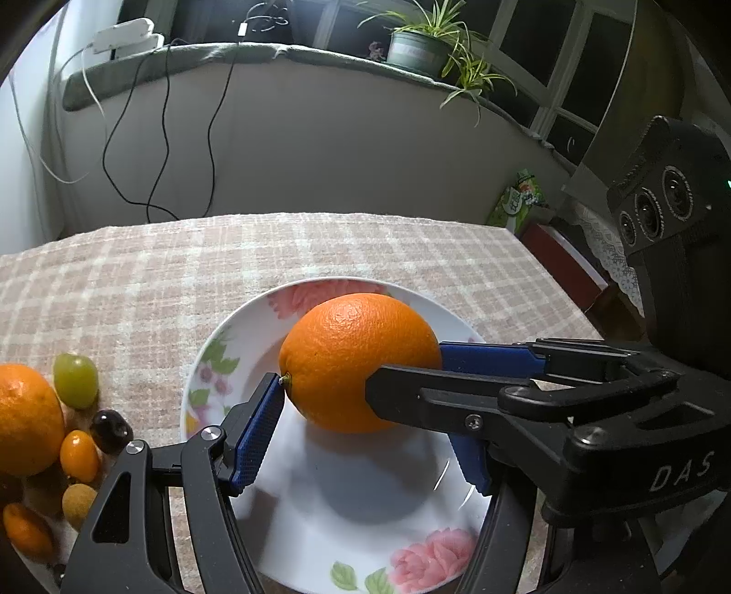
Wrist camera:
Q1. Depth to the large orange at x=357, y=361, please. Use inches. Number only.
A1. 3.9

Q2. Figure out whether the checked tablecloth at x=137, y=293 or the white flowered plate at x=215, y=347 is nearer the camera.
A2. white flowered plate

Q3. Would you say point x=338, y=436 lies more than 12 in from where the camera is? True or false?
A3. False.

